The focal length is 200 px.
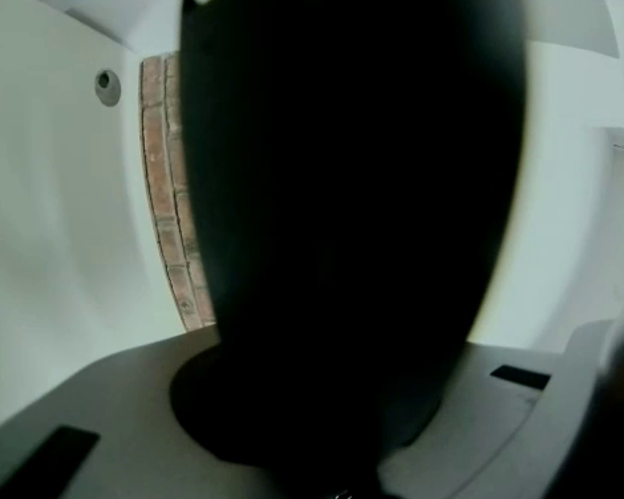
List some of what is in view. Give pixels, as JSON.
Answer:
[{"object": "keyboard", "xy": [341, 170]}]

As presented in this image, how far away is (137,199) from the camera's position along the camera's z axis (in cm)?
35.1

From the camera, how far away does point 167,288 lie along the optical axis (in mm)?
488

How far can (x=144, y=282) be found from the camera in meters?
0.393

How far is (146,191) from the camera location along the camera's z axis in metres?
0.378

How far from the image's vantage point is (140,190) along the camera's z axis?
35.5 centimetres
